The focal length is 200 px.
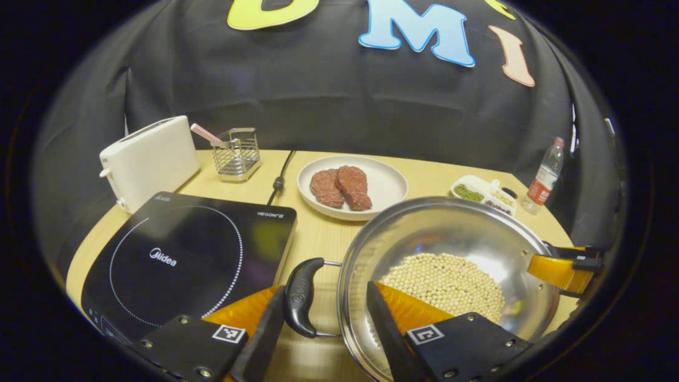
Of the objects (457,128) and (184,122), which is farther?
(457,128)

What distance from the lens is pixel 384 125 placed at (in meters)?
0.543

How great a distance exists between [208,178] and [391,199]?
0.447 metres

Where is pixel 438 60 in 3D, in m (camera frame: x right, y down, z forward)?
(0.296, -0.430, 0.402)

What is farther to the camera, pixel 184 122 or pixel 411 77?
pixel 411 77

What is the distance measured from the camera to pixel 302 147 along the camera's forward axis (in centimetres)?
60.0

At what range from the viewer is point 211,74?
1.395 ft

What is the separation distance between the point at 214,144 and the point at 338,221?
32.8cm

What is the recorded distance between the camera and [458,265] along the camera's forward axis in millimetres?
225

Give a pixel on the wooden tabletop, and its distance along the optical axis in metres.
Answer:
(317,237), 0.294 metres

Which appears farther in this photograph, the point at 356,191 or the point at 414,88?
the point at 414,88

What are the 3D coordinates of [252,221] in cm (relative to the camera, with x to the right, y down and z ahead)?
(-11.3, 4.5, 23.6)

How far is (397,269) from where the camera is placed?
22.4 cm

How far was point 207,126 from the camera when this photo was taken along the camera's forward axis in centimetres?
54.3

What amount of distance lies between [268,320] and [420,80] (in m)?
0.636

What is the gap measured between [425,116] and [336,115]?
26.4cm

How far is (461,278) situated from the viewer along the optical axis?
8.12 inches

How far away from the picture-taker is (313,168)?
43.7 cm
